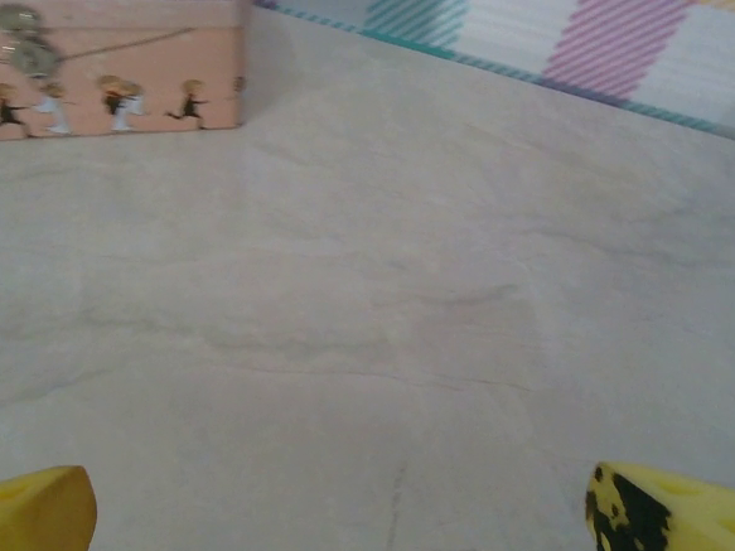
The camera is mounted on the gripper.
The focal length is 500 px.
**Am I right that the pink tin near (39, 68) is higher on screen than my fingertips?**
yes

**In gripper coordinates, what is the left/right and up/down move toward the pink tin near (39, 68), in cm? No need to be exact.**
16 to the left, then 7 up

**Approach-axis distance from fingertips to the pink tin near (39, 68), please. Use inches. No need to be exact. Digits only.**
9

